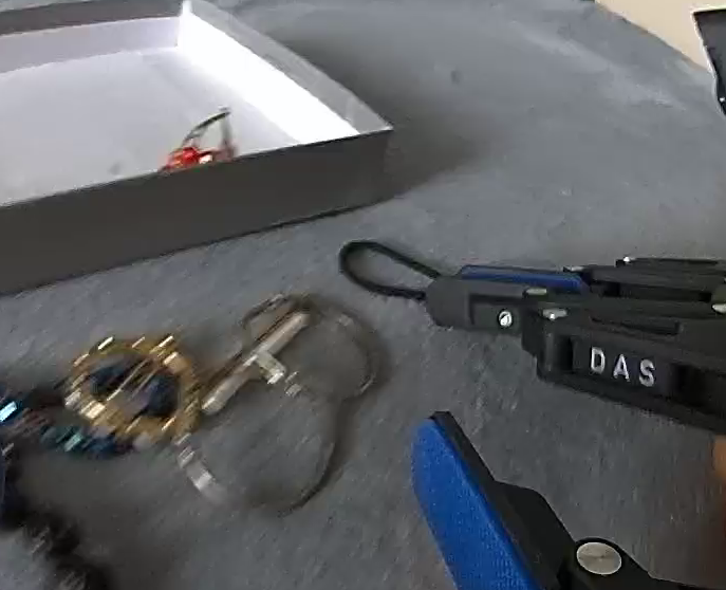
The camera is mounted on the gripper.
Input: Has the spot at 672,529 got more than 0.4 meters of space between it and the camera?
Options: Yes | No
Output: No
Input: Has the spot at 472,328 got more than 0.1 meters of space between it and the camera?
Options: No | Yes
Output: Yes
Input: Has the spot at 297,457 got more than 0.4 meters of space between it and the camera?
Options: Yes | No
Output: No
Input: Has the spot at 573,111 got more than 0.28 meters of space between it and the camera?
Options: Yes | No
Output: Yes
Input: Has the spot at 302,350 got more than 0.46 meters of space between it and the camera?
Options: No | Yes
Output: No
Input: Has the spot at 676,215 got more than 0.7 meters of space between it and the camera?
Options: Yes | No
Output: No
